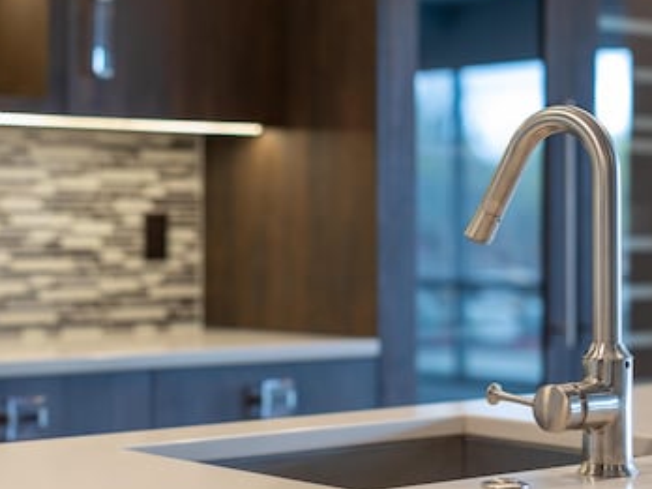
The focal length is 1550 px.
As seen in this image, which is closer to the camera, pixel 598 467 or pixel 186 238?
pixel 598 467

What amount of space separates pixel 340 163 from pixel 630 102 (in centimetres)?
106

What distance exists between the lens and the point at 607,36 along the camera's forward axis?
14.6ft

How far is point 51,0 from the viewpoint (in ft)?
11.7

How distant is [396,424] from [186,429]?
305 millimetres

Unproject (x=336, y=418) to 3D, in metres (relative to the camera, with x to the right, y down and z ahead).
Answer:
(0.01, 0.25, 2.20)

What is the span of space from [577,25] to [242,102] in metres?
1.01

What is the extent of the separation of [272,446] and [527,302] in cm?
227

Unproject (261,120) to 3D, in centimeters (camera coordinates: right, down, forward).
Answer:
(-17, -32, 398)

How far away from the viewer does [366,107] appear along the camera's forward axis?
3.85 m

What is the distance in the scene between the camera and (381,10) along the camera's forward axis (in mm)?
3835

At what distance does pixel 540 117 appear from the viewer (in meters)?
1.72

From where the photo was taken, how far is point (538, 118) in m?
1.72

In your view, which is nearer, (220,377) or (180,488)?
(180,488)

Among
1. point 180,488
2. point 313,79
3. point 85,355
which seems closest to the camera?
point 180,488

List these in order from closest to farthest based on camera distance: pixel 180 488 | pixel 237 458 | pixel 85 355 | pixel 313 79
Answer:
pixel 180 488
pixel 237 458
pixel 85 355
pixel 313 79

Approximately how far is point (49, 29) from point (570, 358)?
168cm

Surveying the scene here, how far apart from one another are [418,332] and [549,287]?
20.0 inches

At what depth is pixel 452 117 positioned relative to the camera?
4.04m

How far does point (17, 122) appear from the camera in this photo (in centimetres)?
367

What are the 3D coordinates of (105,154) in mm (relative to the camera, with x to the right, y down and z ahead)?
(-583, -238, 4085)

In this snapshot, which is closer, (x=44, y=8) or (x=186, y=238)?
(x=44, y=8)

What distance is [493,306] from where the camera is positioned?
162 inches
